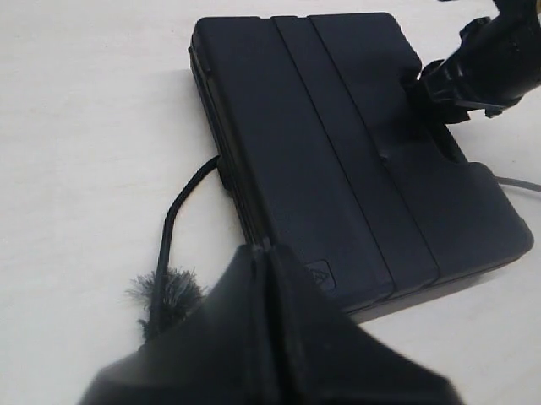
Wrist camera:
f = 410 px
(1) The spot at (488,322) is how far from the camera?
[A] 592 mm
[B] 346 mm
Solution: B
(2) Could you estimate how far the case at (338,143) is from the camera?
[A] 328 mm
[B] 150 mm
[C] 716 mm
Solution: A
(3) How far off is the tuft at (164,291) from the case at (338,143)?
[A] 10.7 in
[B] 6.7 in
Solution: B
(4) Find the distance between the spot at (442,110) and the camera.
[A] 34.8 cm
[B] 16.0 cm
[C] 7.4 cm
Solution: A
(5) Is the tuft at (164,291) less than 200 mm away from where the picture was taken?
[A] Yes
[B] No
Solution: B
